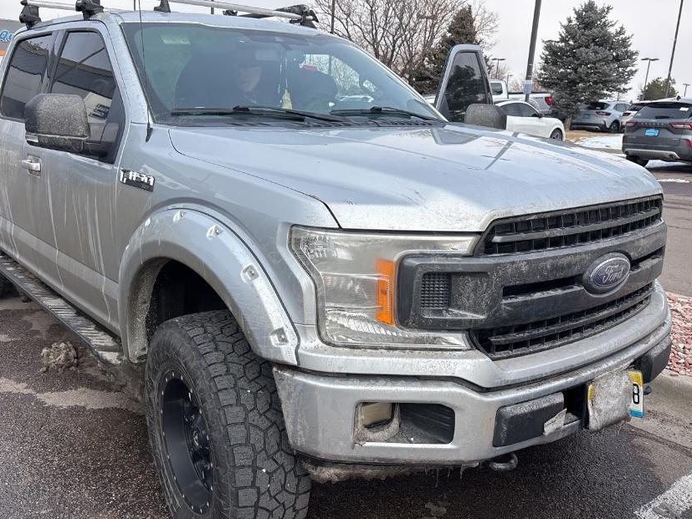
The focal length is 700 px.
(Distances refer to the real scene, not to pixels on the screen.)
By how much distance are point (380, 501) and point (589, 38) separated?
34716 mm

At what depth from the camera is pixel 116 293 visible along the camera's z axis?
2907mm

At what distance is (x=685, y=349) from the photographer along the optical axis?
4.35m

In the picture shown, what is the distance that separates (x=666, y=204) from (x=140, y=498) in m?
10.5

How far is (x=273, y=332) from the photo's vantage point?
1.99m

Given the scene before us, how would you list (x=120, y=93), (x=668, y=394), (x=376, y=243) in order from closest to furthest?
1. (x=376, y=243)
2. (x=120, y=93)
3. (x=668, y=394)

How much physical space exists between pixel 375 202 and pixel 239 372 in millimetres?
692

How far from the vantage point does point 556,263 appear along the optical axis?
2128 mm

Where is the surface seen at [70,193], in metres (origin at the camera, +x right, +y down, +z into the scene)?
(-1.27, -0.30, 3.19)

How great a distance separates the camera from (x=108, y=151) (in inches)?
113

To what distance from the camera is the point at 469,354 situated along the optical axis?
2011 millimetres

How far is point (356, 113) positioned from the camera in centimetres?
332

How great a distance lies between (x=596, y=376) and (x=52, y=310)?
267cm

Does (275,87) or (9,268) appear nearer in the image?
(275,87)

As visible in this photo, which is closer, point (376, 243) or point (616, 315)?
point (376, 243)

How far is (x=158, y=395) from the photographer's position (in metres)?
2.53

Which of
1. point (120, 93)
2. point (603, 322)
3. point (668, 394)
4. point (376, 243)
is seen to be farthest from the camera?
point (668, 394)

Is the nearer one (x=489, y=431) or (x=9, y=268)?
(x=489, y=431)

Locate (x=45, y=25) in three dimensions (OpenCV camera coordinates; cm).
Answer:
(-177, -138, 409)

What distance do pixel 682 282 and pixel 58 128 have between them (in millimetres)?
5420

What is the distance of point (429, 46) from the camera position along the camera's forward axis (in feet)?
104

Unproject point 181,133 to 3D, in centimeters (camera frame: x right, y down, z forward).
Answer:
(-62, -48, 263)

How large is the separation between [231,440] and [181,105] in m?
1.50
